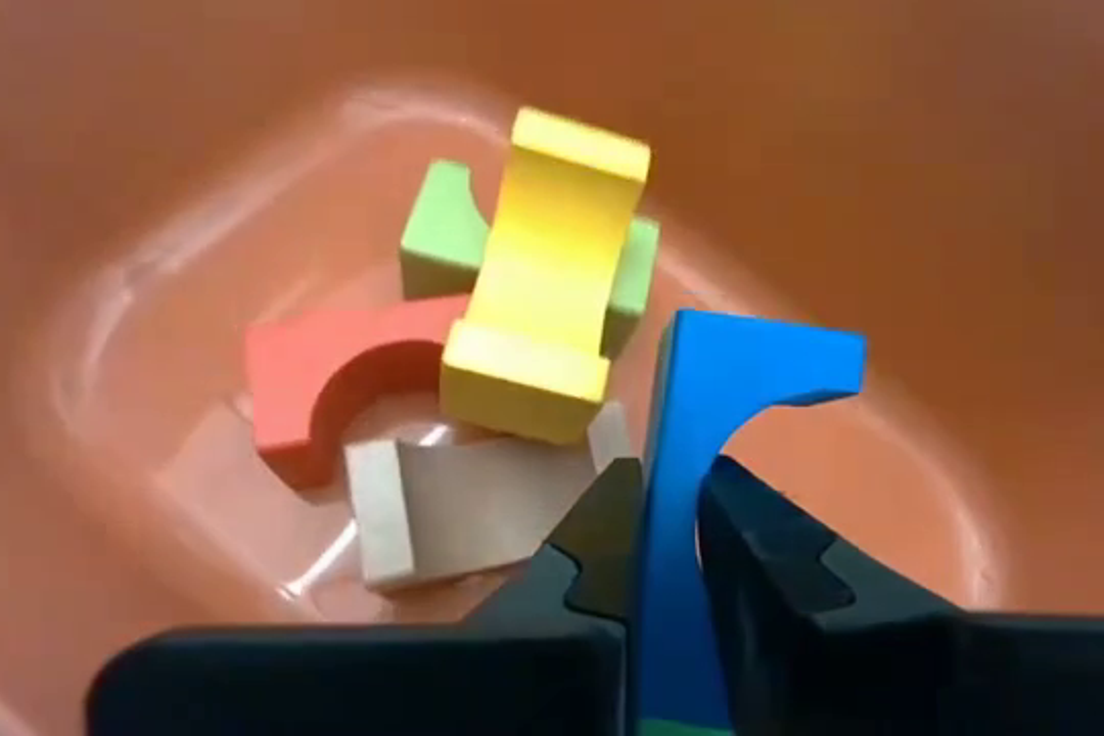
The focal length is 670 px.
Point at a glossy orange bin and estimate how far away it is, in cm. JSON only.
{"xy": [953, 166], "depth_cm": 14.3}
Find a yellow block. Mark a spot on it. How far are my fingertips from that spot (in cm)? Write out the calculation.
Where the fingertips would meet: pixel (664, 484), depth ≈ 10.9 cm
Yellow block: pixel (526, 369), depth ≈ 12.1 cm
Ahead = object depth − fingertip depth = 12.1 − 10.9 = 1.2 cm
Right of the fingertips ≈ -2.4 cm
Down from the fingertips ≈ -1.9 cm
Total distance = √(ahead² + right² + down²) = √(1.2² + (-2.4)² + (-1.9)²) = 3.3 cm
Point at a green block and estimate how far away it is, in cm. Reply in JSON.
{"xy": [444, 236], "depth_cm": 15.7}
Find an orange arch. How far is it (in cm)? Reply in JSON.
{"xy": [332, 358], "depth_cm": 14.0}
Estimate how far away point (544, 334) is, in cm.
13.1
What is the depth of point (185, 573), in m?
0.141
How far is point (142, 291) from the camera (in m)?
0.161
